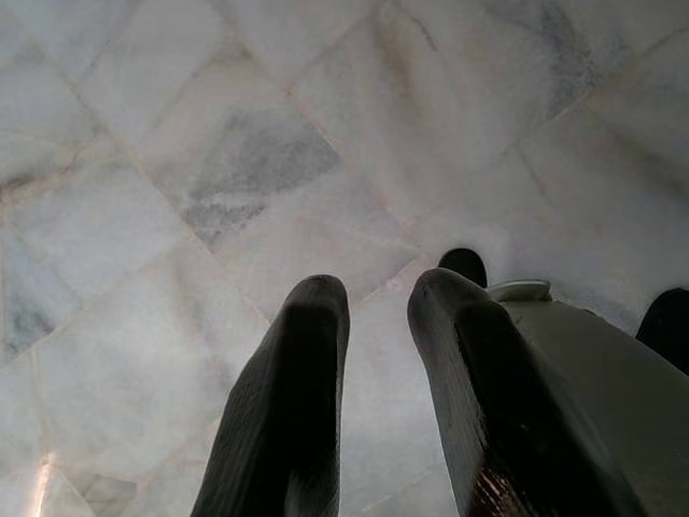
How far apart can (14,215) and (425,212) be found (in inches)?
27.81

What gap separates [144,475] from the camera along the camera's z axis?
0.75m

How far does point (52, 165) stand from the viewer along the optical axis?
74.4 cm

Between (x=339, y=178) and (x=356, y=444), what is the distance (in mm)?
415

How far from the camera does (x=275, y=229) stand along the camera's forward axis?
0.69m

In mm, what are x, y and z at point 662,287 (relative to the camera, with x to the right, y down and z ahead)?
(442, 40, 611)

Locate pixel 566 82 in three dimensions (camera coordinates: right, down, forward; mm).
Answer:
(312, -251, 621)

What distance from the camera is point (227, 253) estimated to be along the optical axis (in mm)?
704

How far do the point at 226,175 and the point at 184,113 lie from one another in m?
0.12

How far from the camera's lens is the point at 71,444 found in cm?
77.0

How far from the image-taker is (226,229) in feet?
2.31

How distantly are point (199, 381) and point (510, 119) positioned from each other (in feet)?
2.09

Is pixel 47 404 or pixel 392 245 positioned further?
pixel 47 404

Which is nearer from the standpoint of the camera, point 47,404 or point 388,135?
point 388,135

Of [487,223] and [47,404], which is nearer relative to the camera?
[487,223]

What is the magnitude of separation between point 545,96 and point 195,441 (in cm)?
77.0

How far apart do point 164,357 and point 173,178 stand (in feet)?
0.98

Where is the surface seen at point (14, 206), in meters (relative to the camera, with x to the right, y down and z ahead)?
(-0.581, -0.091, 0.759)

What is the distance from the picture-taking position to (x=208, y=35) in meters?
0.69

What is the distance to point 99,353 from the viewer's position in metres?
0.75

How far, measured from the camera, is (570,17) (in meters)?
0.62
